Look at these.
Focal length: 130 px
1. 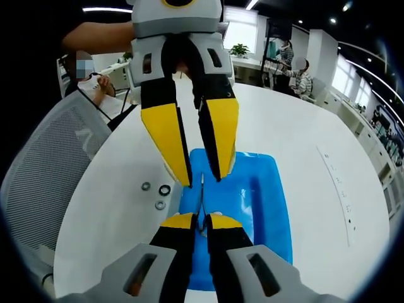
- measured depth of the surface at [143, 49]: 7.4 cm.
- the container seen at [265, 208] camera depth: 16.3 cm.
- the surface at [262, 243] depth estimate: 13.5 cm.
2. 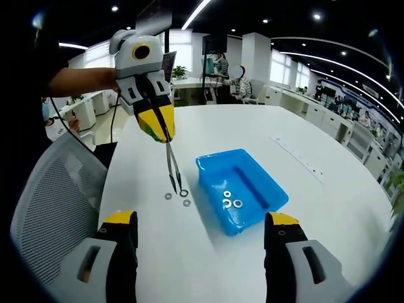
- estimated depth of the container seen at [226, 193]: 26.4 cm.
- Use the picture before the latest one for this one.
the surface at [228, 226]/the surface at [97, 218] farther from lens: The surface at [97, 218].
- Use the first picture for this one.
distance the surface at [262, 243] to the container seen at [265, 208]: 5.1 cm.
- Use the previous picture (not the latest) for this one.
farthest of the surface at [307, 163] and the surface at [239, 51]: The surface at [239, 51].
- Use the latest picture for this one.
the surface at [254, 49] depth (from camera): 285.6 cm.
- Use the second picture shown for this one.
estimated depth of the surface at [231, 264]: 14.9 cm.
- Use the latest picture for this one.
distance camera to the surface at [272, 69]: 386.7 cm.
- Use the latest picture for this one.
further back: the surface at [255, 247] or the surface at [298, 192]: The surface at [298, 192].
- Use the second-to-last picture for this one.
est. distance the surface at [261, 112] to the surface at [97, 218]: 49.3 cm.
